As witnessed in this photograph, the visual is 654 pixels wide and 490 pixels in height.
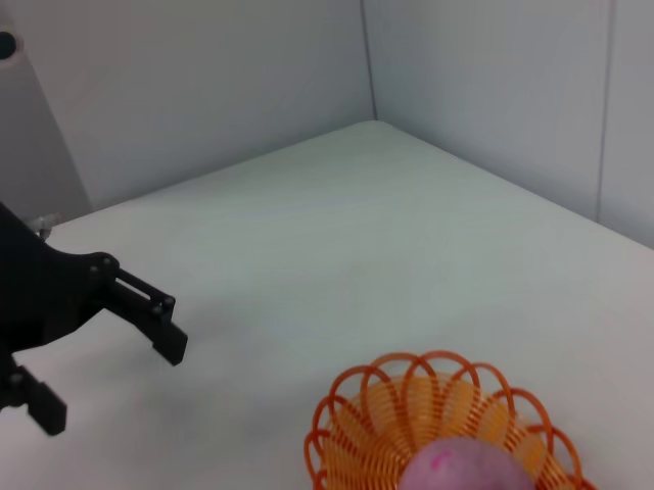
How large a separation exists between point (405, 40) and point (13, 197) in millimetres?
684

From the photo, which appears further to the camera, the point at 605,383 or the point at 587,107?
the point at 587,107

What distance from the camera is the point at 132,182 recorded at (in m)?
0.780

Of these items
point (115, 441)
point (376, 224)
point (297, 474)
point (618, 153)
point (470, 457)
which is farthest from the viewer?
point (376, 224)

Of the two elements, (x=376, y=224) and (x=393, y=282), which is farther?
(x=376, y=224)

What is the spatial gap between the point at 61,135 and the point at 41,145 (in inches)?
12.00

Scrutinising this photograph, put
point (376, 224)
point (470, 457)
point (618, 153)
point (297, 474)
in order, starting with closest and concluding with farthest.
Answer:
point (470, 457) → point (297, 474) → point (618, 153) → point (376, 224)

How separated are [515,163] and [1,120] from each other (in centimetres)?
77.1

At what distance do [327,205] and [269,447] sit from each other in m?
0.323

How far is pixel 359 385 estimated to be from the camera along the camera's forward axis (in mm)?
420

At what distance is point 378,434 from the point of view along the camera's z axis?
36.5 centimetres

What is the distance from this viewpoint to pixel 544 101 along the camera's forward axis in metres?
0.568

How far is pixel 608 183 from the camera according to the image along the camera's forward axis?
0.535 meters

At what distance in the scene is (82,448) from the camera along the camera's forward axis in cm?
42.0

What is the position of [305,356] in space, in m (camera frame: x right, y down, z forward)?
(-0.021, 0.082, 0.459)

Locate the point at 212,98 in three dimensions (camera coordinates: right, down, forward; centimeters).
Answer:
(-15.1, -18.5, 77.2)

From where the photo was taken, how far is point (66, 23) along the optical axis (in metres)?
0.672

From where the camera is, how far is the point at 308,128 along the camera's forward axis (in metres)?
0.844

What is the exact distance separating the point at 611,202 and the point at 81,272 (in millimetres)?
433

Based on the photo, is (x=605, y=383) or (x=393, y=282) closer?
(x=605, y=383)

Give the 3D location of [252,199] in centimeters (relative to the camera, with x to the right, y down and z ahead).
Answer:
(-9.3, -5.4, 70.9)

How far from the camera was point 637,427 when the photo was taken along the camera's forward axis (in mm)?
357

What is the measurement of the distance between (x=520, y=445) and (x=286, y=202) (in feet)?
1.377
